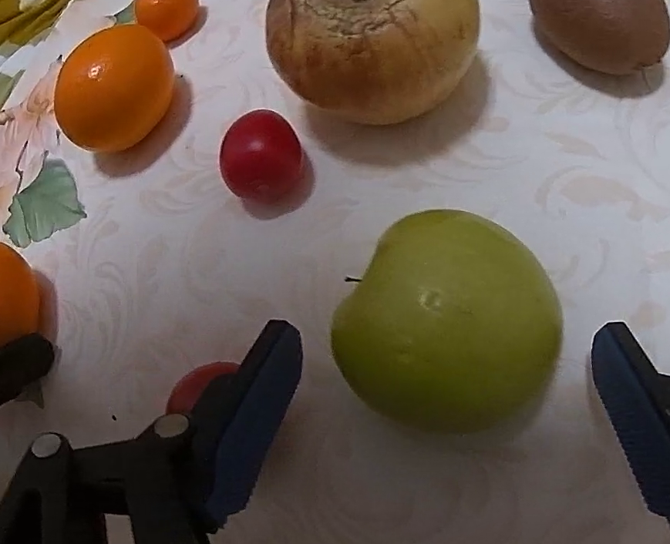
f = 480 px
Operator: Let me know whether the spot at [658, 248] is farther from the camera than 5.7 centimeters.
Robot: Yep.
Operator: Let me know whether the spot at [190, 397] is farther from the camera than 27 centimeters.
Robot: Nope.
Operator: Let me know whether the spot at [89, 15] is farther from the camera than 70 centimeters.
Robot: Nope.
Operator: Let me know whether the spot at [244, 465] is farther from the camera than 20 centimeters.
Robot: Nope.
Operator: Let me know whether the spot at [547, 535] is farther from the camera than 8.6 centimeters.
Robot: Yep.
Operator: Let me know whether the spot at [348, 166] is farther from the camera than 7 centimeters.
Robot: Yep.
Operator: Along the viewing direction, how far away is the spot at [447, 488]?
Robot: 12.3 centimeters.
